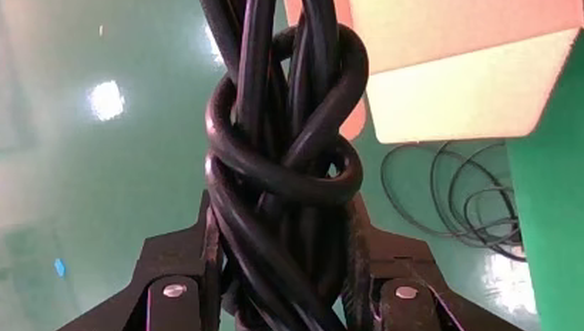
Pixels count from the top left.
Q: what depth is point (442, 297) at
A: ~13 cm
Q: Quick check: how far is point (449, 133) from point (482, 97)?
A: ~3 cm
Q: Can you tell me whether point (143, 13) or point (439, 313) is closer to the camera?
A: Point (439, 313)
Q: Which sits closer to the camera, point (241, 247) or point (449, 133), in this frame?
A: Point (241, 247)
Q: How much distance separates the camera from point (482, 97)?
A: ~36 cm
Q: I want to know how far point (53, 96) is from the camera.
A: ~203 cm
